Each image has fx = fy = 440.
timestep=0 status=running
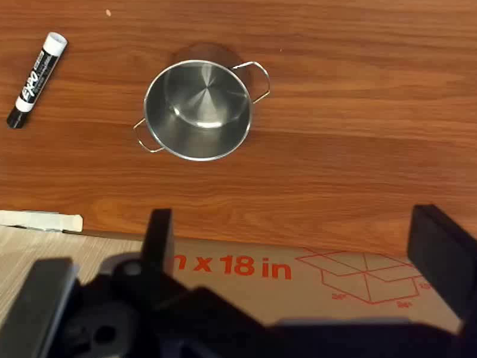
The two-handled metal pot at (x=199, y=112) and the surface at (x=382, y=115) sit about 18 cm from each other.
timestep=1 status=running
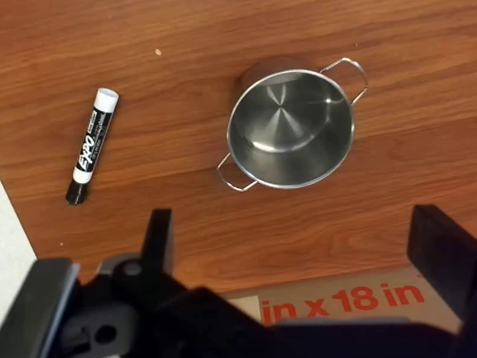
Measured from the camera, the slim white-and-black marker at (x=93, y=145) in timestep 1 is 39 cm away.
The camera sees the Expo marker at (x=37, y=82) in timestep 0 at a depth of 43 cm.
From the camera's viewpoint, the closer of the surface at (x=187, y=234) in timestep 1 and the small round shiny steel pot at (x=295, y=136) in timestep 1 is the small round shiny steel pot at (x=295, y=136) in timestep 1.
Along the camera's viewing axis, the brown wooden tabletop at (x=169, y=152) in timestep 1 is 41 cm out.
